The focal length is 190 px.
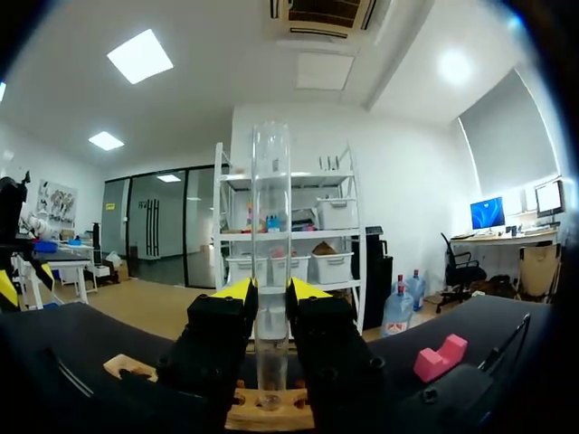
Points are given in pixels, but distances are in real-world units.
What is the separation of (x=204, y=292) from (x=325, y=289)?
7.680 feet

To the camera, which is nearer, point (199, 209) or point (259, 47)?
point (259, 47)

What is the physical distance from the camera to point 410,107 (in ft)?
5.926

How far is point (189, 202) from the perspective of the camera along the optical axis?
3319mm

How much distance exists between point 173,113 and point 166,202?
1866 mm

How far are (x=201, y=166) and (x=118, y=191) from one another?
2453 mm

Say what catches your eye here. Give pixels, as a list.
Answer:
- test tube (270, 198)

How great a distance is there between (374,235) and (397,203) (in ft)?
1.697

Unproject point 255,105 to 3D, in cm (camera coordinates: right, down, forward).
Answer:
(-27.0, -128.6, 207.5)

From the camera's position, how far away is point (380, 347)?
245 mm

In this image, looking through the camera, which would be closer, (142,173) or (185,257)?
(185,257)

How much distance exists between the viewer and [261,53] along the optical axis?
1.322m

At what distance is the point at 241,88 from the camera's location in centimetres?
180.9

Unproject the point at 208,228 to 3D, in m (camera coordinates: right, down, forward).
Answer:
(-1.233, 0.316, 3.255)

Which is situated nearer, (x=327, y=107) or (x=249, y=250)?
(x=249, y=250)

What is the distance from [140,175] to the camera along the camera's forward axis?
11.295ft

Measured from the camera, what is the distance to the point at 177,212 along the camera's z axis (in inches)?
130.24

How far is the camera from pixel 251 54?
1.329m
